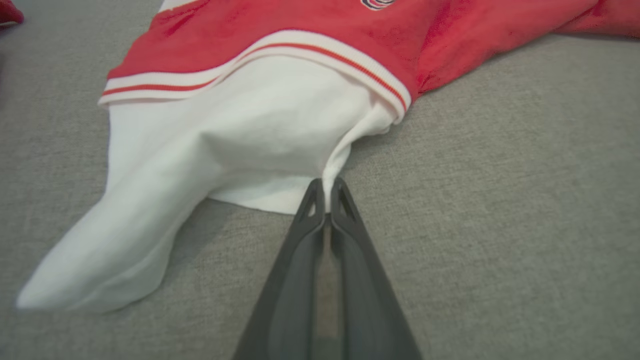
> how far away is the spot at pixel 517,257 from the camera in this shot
0.092 m
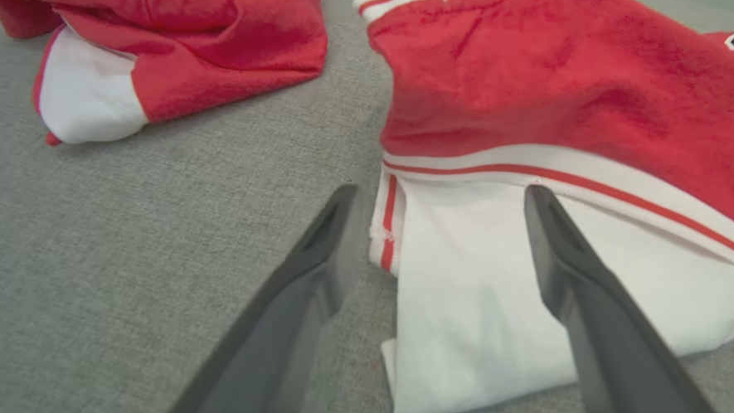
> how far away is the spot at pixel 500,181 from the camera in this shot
0.149 m
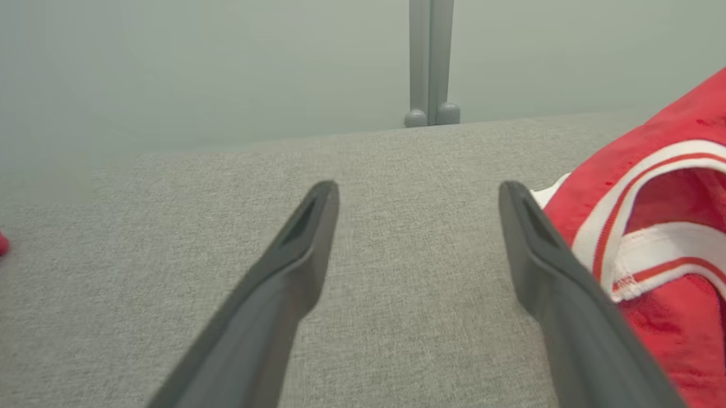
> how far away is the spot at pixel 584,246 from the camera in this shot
0.153 m
